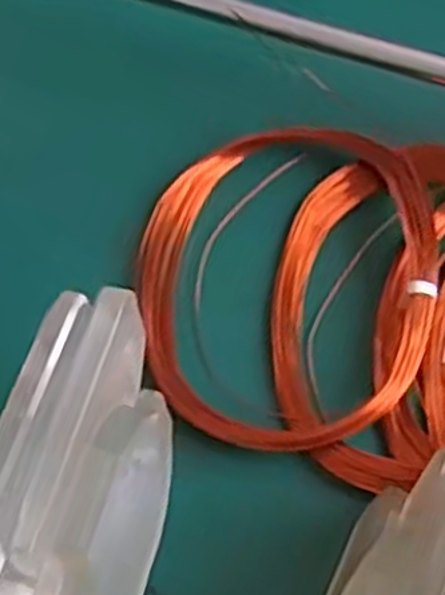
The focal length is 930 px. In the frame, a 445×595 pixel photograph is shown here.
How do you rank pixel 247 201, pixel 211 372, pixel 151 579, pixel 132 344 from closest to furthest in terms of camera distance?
pixel 132 344
pixel 151 579
pixel 211 372
pixel 247 201

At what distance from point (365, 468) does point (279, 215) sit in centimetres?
12.3

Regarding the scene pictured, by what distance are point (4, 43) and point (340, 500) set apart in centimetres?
31.0

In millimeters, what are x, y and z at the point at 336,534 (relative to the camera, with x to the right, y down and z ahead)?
(44, 91, 351)

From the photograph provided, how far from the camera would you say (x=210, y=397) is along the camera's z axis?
374 mm

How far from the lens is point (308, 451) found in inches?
14.30

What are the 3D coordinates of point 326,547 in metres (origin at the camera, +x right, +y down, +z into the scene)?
(0.040, 0.096, 0.348)

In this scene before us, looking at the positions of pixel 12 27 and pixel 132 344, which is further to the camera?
pixel 12 27

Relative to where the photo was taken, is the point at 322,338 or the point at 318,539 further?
the point at 322,338

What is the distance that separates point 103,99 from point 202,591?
11.17 inches

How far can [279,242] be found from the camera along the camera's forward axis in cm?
41.3

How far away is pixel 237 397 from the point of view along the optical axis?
374mm

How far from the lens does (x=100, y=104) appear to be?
51.3 cm

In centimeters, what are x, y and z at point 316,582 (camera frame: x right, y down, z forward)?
(3.5, 10.7, 34.1)

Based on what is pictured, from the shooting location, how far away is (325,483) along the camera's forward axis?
0.360m

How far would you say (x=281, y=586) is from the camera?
341mm

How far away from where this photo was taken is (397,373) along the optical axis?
36.4 centimetres

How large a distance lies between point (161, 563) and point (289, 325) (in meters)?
0.112

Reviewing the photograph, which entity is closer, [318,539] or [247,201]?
[318,539]

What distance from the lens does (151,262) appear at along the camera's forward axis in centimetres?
40.1

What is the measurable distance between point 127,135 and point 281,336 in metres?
0.172

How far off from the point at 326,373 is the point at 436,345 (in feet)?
0.154

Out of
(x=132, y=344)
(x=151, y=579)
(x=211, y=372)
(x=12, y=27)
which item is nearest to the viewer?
(x=132, y=344)
